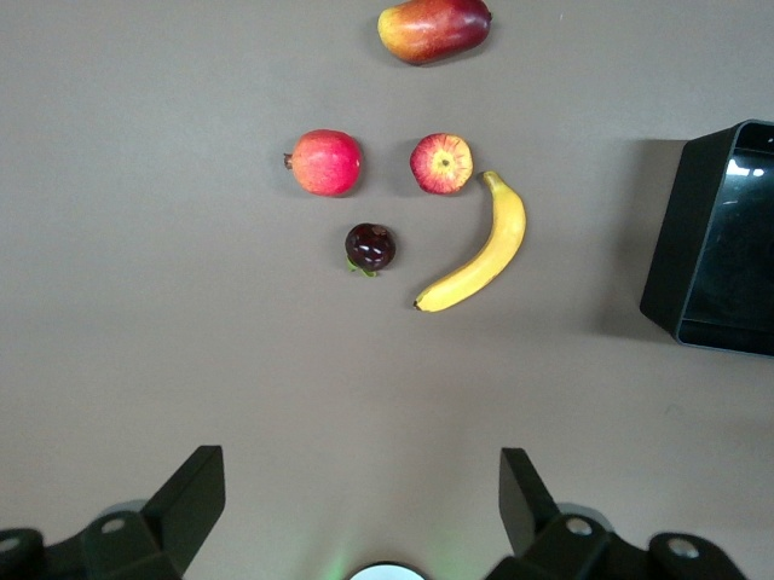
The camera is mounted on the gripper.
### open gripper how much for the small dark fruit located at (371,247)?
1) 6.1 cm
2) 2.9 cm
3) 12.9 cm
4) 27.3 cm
1) 6.1 cm

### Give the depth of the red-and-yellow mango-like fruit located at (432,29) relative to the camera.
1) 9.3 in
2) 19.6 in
2) 19.6 in

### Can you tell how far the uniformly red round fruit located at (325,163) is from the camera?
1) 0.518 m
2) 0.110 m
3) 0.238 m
1) 0.518 m

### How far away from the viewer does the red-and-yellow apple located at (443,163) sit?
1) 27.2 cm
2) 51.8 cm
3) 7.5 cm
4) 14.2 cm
2) 51.8 cm

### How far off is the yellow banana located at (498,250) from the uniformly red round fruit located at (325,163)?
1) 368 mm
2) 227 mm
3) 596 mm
2) 227 mm

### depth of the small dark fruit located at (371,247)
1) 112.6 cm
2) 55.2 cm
2) 55.2 cm

